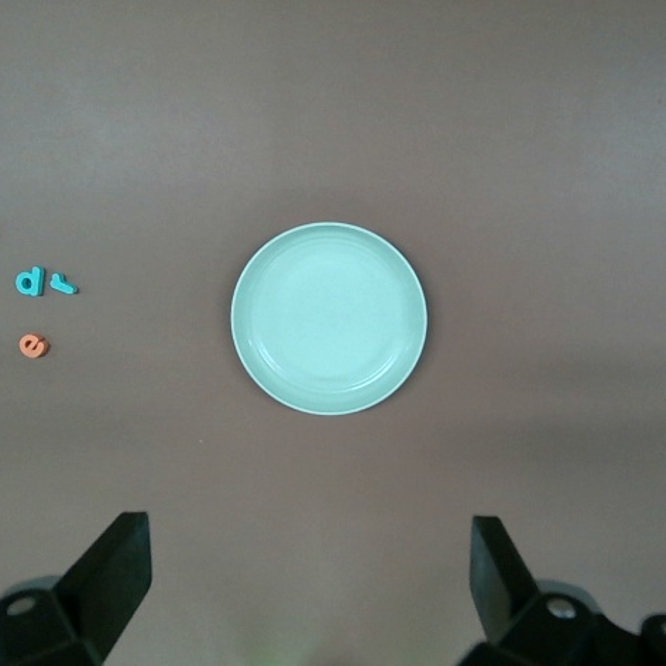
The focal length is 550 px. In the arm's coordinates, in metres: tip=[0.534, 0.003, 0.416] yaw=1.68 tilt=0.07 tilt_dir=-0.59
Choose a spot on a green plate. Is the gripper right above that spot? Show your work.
Green plate: at (328, 316)
Where the gripper would land: (354, 320)
Error right in the picture ≈ -0.028 m
Error up in the picture ≈ 0.004 m
Picture right, in the arm's axes = (cos(yaw), sin(yaw)) = (cos(1.68), sin(1.68)) = (-0.109, 0.994)
Picture up, in the arm's axes = (-sin(yaw), cos(yaw)) = (-0.994, -0.109)
Move = error right * picture right + error up * picture up = -0.028 * (-0.109, 0.994) + 0.004 * (-0.994, -0.109) = (-0.001, -0.028) m
New position = tip + move = (0.534, 0.003) + (-0.001, -0.028) = (0.533, -0.025) m
Length of the move = sqrt((-0.001)^2 + (-0.028)^2) = 0.028 m
Lined up (within 0.02 m)? 0.028 >= 0.02, so no
